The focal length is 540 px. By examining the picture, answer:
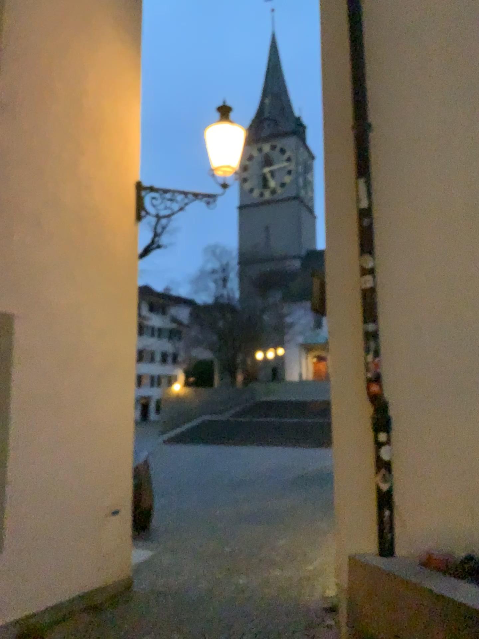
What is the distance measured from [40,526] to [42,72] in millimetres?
3649

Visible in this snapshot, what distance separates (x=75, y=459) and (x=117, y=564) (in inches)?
44.8

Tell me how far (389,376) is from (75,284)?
2755 millimetres

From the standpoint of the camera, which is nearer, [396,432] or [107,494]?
[396,432]

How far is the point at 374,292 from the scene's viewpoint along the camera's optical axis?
3766 millimetres

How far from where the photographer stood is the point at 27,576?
157 inches

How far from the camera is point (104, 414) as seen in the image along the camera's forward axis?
4992 millimetres

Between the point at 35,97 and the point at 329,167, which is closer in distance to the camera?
the point at 329,167

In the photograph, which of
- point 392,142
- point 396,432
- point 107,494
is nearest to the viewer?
point 396,432

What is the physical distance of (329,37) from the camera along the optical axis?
404cm

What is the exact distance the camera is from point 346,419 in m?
3.64

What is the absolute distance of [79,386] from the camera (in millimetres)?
4672

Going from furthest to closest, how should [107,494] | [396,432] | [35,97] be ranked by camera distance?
[107,494] → [35,97] → [396,432]

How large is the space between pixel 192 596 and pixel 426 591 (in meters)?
2.36

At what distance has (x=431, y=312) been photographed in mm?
3561

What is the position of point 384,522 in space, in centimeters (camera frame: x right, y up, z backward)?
(97, -140, -361)

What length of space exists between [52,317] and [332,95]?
2780 millimetres

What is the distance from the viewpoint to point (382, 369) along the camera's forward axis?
3.69 meters

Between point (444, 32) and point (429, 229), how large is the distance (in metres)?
1.41

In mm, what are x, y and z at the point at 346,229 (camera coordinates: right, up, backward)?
(755, 578, -3762)

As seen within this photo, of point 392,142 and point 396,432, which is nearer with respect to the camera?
point 396,432

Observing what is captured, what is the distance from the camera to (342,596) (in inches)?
137

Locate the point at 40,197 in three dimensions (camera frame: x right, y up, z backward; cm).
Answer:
(-159, 92, -432)
